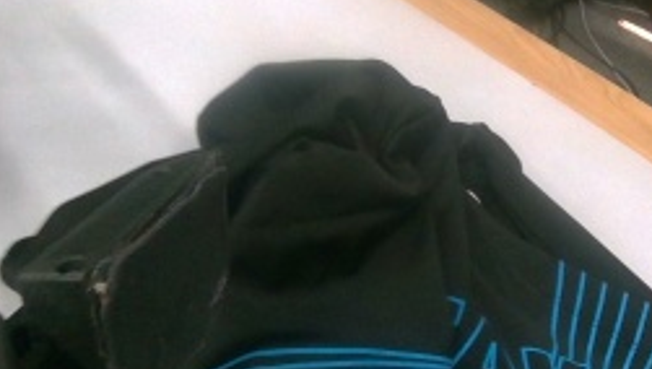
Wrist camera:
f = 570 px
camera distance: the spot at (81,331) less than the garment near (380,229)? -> Yep.
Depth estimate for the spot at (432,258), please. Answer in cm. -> The camera is 25.0 centimeters from the spot at (432,258).
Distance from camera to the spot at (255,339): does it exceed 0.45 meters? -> Nope.
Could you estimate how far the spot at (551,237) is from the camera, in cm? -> I'd estimate 31.7 centimeters.
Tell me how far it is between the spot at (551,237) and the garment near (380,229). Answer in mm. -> It comes to 132 millimeters.
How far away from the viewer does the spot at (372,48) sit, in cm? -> I'd estimate 46.1 centimeters.
